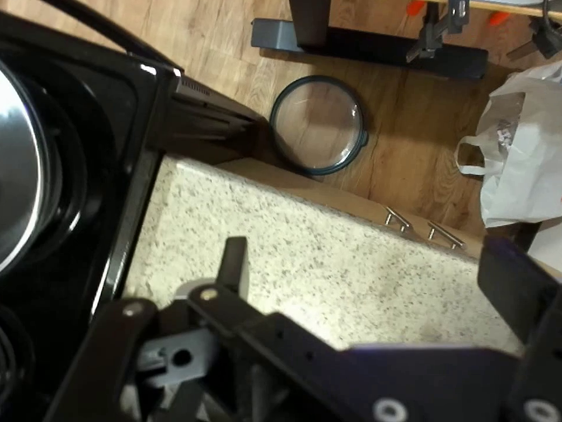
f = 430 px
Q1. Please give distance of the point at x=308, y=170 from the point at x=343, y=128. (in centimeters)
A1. 17.2 cm

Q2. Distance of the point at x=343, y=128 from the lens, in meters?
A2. 1.334 m

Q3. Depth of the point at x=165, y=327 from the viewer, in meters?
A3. 0.111 m

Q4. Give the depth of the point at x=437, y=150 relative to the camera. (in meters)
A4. 1.329 m

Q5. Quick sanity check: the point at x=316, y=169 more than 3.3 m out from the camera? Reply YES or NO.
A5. NO

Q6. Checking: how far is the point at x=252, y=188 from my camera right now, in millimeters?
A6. 523 mm

